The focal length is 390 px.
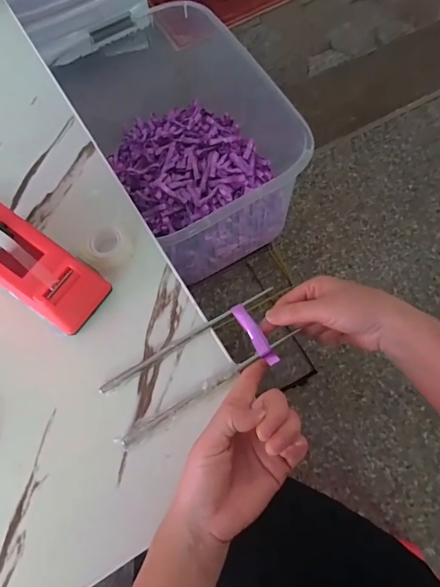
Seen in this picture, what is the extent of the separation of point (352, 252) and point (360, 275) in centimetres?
8.6

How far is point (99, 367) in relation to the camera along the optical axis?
1.180 ft

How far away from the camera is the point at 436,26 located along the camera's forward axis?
1.504 metres

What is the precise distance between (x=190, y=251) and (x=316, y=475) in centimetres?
64.6

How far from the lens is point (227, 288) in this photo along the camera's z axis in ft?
3.934

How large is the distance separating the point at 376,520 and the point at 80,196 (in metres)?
0.968

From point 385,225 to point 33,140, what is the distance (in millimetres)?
1060

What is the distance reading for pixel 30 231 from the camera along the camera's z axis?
358 millimetres

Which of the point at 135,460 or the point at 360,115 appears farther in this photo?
the point at 360,115

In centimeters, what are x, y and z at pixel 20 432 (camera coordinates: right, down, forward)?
(-17.5, 12.2, 34.2)

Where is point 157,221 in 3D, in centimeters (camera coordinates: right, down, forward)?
(-11.8, -13.6, 73.9)

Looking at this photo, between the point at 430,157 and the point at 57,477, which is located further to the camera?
the point at 430,157

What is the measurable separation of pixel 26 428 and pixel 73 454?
49 mm

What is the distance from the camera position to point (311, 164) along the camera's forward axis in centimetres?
135.8

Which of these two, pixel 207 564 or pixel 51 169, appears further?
pixel 51 169

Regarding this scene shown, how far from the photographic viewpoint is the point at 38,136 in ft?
1.587

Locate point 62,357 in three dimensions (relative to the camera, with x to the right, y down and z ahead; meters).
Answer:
(-0.147, 0.060, 0.363)

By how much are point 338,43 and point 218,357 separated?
1.609 meters

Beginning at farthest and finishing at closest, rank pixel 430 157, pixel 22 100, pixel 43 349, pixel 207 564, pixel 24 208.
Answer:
pixel 430 157, pixel 22 100, pixel 24 208, pixel 43 349, pixel 207 564

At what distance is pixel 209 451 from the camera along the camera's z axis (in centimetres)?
27.7

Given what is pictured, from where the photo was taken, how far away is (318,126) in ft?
5.365

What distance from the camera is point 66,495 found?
0.327 meters

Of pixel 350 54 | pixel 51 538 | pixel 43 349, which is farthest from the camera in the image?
pixel 350 54
